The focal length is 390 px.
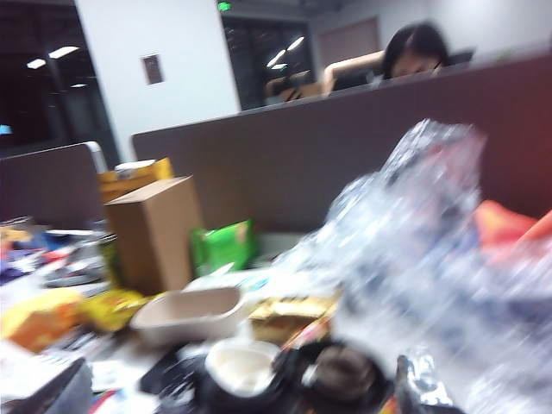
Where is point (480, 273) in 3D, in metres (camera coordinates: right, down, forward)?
(0.199, 0.068, 0.393)

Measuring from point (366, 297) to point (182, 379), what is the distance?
24.9 cm

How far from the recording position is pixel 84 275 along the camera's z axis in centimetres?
101.5

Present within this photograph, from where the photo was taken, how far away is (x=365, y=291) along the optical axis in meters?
0.523

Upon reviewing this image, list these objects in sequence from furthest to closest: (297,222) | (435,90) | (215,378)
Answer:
(297,222) > (435,90) > (215,378)

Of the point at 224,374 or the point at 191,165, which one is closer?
the point at 224,374

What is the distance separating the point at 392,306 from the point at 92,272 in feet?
2.669

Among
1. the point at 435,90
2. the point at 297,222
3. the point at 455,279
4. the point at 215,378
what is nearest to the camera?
the point at 215,378

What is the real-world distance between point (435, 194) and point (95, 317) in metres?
0.587

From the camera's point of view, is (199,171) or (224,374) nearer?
(224,374)

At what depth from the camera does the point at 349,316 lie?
59.0 cm

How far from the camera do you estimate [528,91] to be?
58.1 centimetres

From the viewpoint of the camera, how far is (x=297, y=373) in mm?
236

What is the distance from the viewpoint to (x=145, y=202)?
0.709m

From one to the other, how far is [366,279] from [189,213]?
445mm

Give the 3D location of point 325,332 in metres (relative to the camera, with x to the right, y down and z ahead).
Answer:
(0.060, 0.169, 0.524)

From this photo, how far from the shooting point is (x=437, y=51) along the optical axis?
1259 mm

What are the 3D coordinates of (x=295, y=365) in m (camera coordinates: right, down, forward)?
(0.009, 0.097, 0.239)

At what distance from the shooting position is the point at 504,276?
36.6 centimetres

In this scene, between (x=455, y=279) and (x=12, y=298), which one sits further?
(x=12, y=298)

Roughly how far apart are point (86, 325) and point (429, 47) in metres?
1.219

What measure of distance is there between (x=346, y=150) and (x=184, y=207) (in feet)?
1.152

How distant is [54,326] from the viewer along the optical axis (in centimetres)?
70.6
